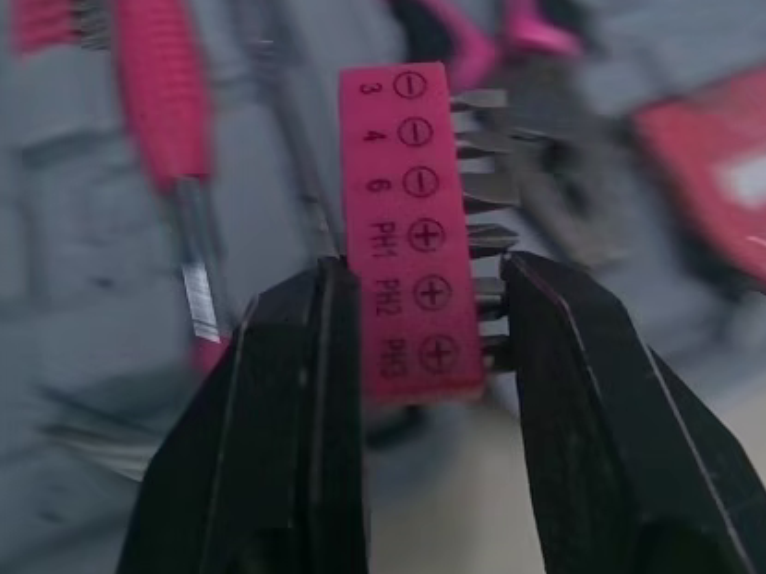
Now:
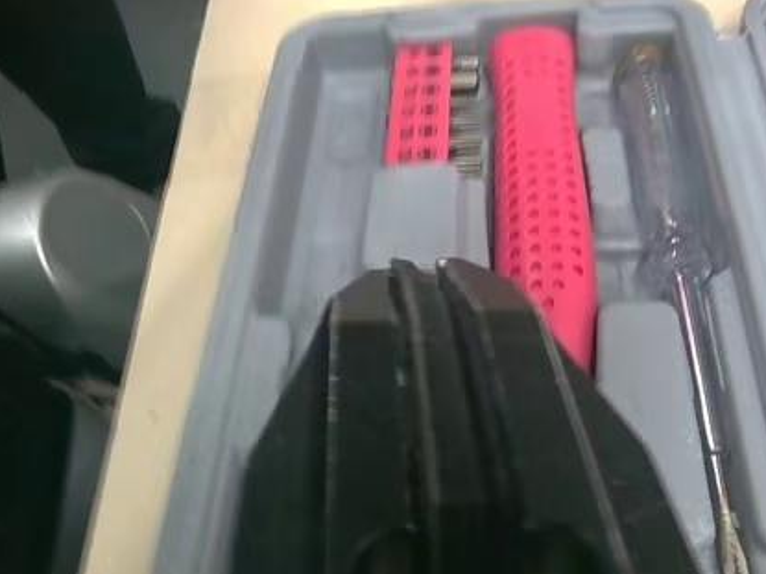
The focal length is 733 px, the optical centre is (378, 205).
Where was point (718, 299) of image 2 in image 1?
[295, 88]
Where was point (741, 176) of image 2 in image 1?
out of view
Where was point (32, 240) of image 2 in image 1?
out of view
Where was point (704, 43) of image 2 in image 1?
out of view
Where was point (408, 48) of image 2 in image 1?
out of view
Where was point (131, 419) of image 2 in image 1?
out of view
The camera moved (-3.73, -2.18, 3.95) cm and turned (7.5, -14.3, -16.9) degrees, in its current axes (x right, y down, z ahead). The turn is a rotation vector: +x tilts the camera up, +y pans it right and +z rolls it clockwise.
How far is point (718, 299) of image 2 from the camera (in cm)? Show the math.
Same point in image 1: (295, 88)
Lens distortion: small
With the camera's turn undone = (295, 88) rotated by (-7.5, 14.3, 16.9) degrees = (500, 192)
Shift in x = 500 - 718 = -218 px
Pixels from centre = 500 - 378 = 122 px
Depth = (focal length * move right - pixels from centre * move ahead) / shift = (733 * (-3.73) - 122 * 3.95) / (-218) = (-2734.09 - 481.9) / (-218) = -3215.99 / (-218) = 14.8 cm
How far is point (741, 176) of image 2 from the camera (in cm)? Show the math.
Same point in image 1: out of view, so can't triangulate
Estimated depth: about 15.9 cm
